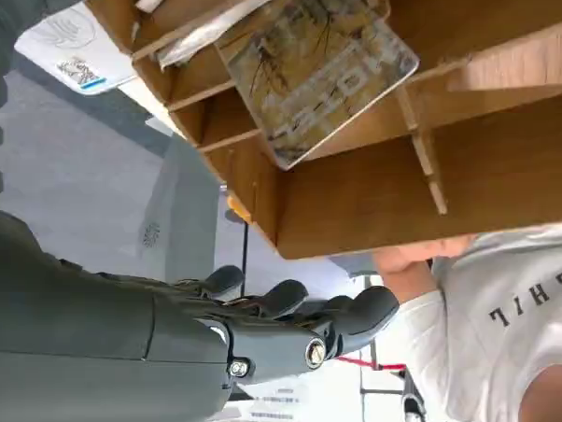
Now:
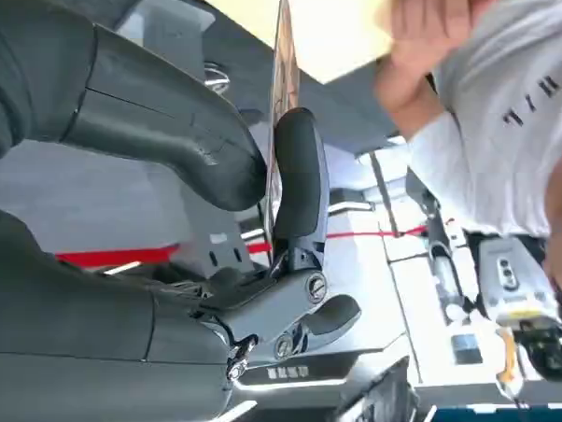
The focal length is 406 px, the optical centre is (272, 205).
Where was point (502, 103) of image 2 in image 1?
[492, 298]
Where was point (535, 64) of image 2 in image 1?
[528, 269]
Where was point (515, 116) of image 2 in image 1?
[502, 315]
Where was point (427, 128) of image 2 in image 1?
[414, 301]
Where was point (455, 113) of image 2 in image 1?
[444, 292]
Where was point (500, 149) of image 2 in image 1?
[482, 345]
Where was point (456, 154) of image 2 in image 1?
[439, 336]
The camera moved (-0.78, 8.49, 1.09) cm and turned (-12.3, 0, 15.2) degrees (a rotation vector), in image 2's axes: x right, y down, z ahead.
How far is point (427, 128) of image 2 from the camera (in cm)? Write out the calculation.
Same point in image 1: (414, 301)
Lens distortion: small
Corrected for the turn = (414, 301) rotated by (12.3, 0, -15.2) degrees = (420, 174)
Shift in y = 174 - 128 = 46 px
Pixels from centre = 174 - 205 = -31 px
Depth = (focal length * move down - pixels from centre * move ahead) / shift = (406 * 8.49 - (-31) * 1.09) / 46 = (3446.94 - (-33.79)) / 46 = 3480.73 / 46 = 75.7 cm
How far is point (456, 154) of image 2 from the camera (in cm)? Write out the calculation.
Same point in image 1: (439, 336)
Lens distortion: small
Corrected for the turn = (439, 336) rotated by (12.3, 0, -15.2) degrees = (450, 200)
Shift in y = 200 - 154 = 46 px
Pixels from centre = 200 - 205 = -5 px
Depth = (focal length * move down - pixels from centre * move ahead) / shift = (406 * 8.49 - (-5) * 1.09) / 46 = (3446.94 - (-5.45)) / 46 = 3452.39 / 46 = 75.1 cm
